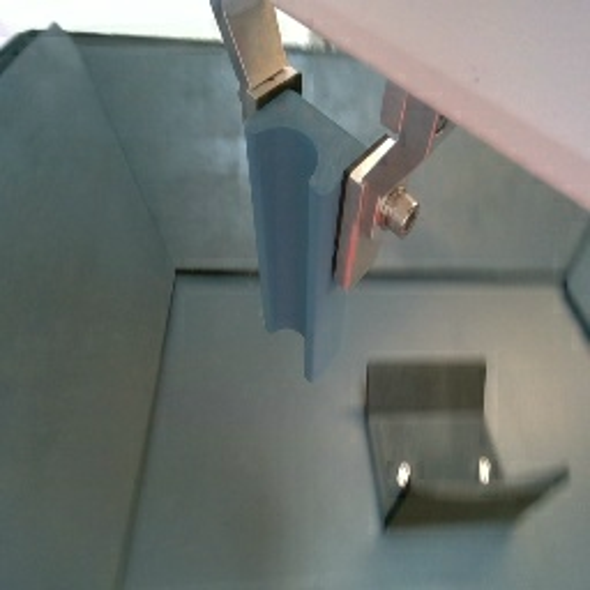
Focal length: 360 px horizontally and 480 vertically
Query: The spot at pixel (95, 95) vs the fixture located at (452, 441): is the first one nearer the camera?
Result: No
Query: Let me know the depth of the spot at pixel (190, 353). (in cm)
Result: 37.8
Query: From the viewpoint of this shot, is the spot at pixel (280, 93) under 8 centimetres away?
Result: No
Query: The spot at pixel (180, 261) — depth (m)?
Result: 0.427
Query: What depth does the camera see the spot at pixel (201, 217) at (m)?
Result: 0.426
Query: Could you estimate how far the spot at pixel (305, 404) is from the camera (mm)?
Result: 358
